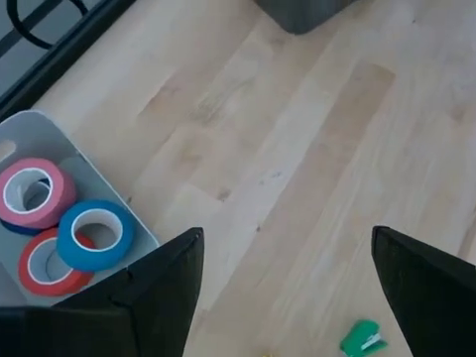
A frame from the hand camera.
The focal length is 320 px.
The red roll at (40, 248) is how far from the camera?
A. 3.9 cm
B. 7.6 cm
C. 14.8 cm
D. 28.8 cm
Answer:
D
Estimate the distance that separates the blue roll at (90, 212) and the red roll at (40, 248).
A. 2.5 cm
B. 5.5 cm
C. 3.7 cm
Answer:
B
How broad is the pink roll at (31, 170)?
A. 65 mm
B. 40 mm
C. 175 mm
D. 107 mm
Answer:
A
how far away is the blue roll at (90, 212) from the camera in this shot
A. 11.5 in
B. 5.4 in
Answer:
A
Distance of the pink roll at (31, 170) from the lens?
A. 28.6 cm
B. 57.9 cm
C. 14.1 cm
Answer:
A
